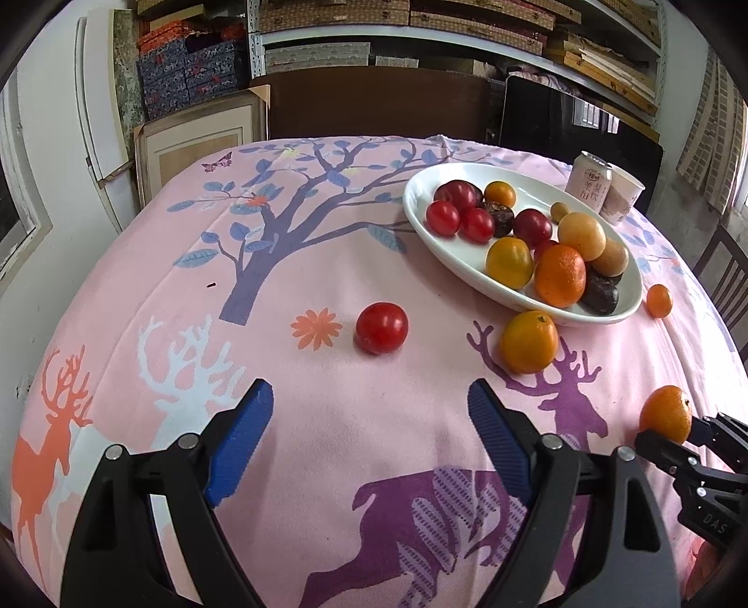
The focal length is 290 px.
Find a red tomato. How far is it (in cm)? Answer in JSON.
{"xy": [383, 322], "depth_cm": 15.9}
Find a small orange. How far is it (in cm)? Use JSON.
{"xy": [528, 345], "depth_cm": 14.4}
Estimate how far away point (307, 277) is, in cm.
21.5
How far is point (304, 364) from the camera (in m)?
0.17
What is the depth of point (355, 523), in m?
0.11
